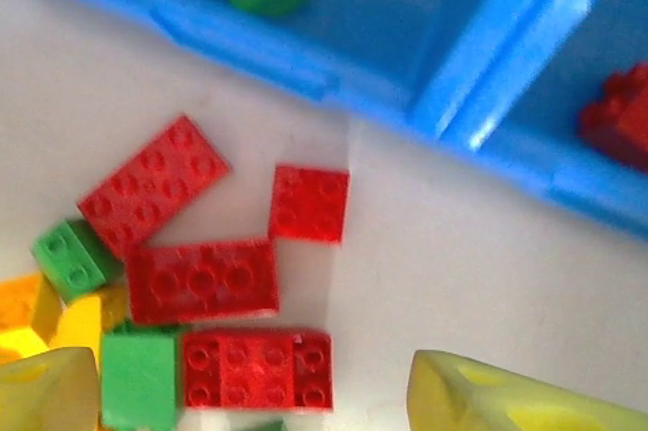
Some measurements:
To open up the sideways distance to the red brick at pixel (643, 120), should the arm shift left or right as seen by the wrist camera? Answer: Left
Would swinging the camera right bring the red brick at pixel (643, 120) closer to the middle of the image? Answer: Yes
